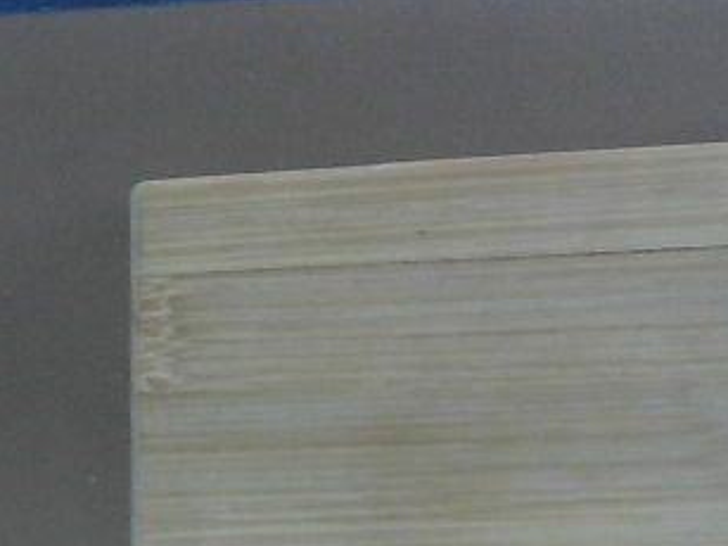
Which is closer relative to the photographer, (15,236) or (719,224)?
(719,224)

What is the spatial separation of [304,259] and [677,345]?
0.239ft

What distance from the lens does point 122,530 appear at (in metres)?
0.235

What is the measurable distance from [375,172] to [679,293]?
6.3cm

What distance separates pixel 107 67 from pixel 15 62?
0.021m

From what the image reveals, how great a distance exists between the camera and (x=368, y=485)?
210 mm

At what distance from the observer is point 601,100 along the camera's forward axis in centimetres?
22.4

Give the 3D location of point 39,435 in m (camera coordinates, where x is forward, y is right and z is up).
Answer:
(0.240, -0.069, -0.034)

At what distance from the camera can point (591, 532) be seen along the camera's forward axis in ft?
0.664

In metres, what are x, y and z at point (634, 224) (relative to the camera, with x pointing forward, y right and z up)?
(0.205, 0.051, 0.009)

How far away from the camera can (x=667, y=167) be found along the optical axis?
20.5 centimetres

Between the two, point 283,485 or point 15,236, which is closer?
point 283,485

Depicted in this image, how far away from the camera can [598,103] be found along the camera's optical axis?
0.735ft

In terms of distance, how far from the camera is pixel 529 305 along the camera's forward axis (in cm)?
20.7

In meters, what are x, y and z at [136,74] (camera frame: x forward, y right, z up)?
(0.242, -0.050, 0.043)

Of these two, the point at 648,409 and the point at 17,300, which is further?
the point at 17,300

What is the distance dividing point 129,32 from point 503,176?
0.091 meters

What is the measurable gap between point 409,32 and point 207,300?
7.1 cm

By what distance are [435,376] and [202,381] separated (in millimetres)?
45

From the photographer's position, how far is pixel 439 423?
0.209 m

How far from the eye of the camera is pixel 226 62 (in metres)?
0.238
